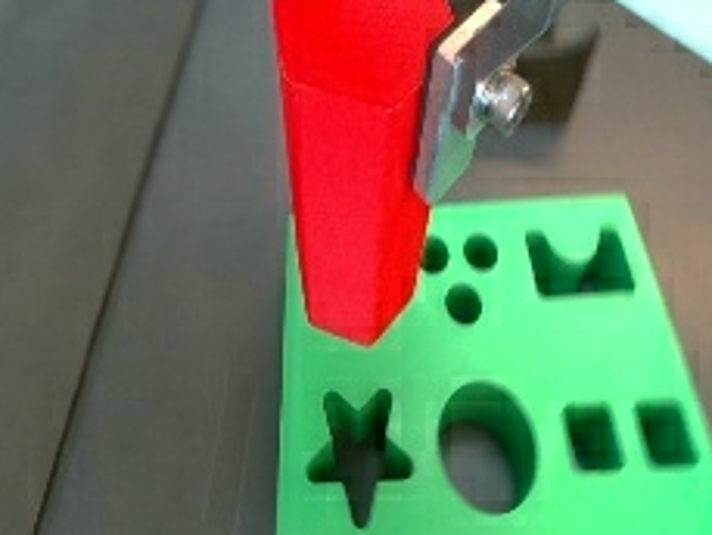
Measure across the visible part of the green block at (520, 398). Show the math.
Real size ≈ 22.4 cm
Edge pixels: (284, 398), (694, 398)
Apparent size = 694 − 284 = 410 px
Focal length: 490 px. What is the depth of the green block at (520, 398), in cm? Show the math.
Distance = focal length × real size ÷ apparent size = 490 × 22.4 ÷ 410 = 26.8 cm
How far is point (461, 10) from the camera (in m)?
0.450
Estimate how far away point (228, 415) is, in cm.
31.9
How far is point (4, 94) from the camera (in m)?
0.330
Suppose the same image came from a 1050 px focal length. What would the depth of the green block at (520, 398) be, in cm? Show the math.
Distance = focal length × real size ÷ apparent size = 1050 × 22.4 ÷ 410 = 57.4 cm
